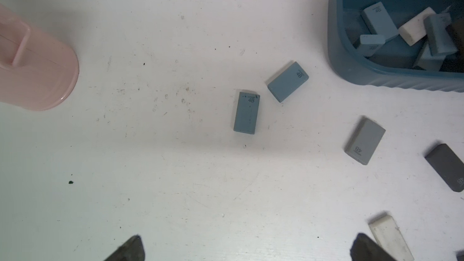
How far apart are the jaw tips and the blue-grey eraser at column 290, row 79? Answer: 193 mm
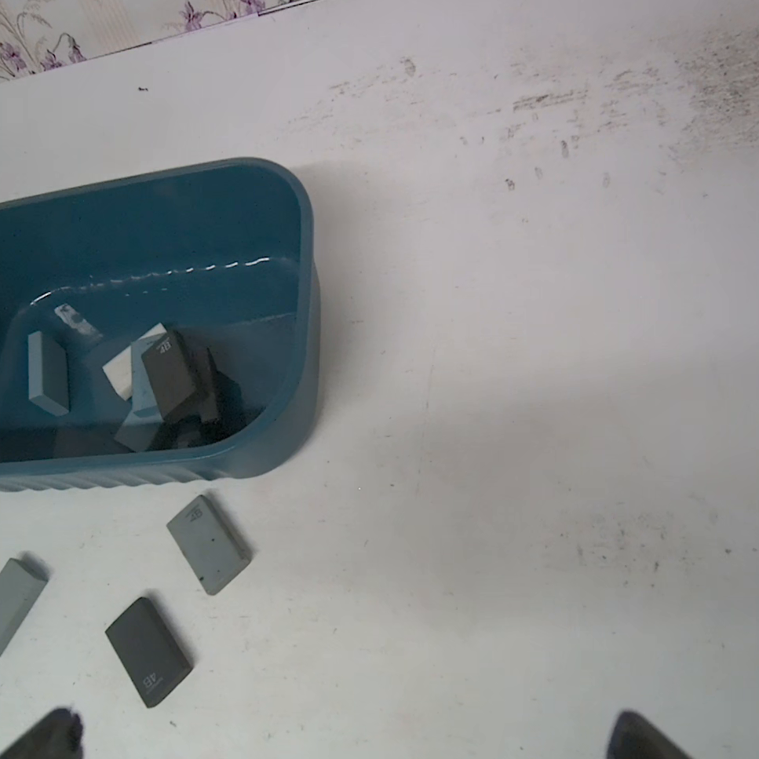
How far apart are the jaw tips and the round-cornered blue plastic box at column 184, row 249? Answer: 312 mm
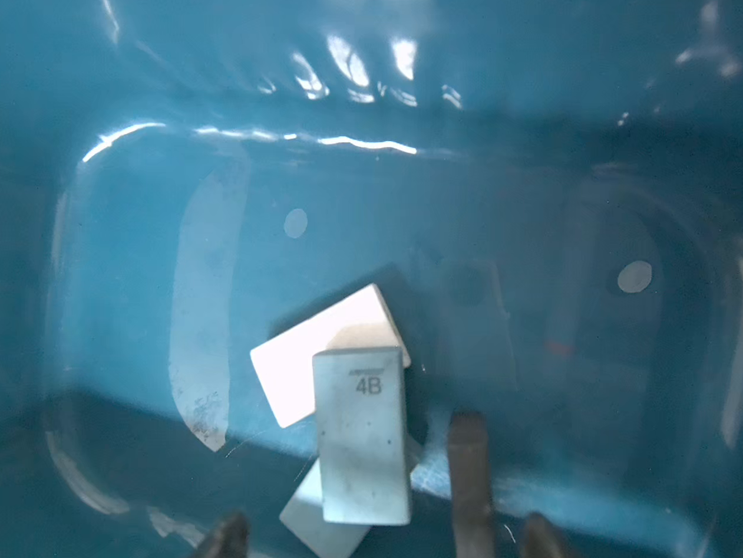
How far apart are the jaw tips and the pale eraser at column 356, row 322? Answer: 53 mm
